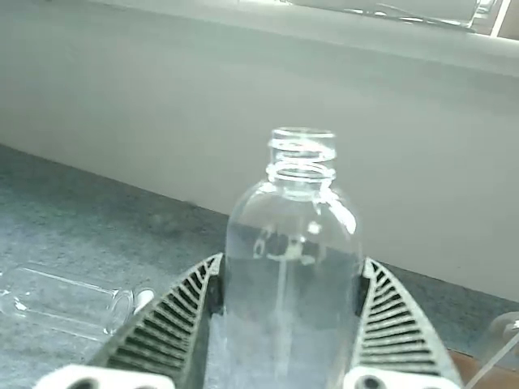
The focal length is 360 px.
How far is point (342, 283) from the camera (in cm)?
11.0
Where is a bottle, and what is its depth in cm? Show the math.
Pixel: (294, 262)
Endpoints: (226, 257), (362, 260)
Size in pixels = √((362 - 226)² + (260 - 257)²) = 136 px
Physical size ≈ 4.3 cm
Depth = focal length × physical size / size in pixels = 360 × 4.3 / 136 = 11.4 cm
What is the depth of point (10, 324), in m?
0.274
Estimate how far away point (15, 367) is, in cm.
24.2
